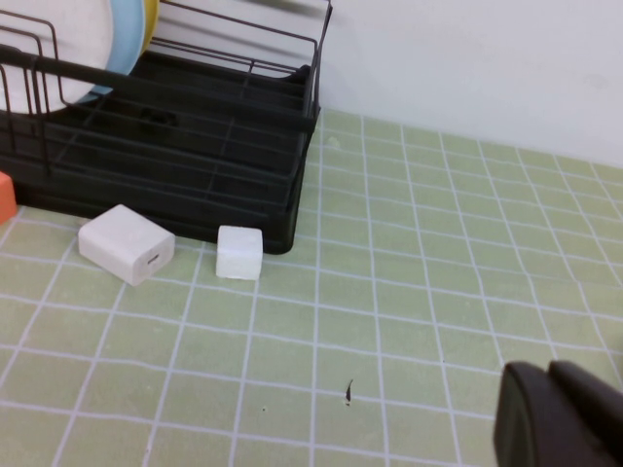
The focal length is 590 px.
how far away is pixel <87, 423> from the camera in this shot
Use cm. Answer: 36.7 centimeters
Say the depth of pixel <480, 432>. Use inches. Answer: 17.3 inches
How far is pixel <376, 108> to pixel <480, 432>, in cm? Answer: 43.2 centimeters
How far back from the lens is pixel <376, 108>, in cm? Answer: 73.8 centimeters
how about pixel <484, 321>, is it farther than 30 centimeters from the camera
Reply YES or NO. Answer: YES
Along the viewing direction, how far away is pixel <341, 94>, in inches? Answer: 28.7 inches
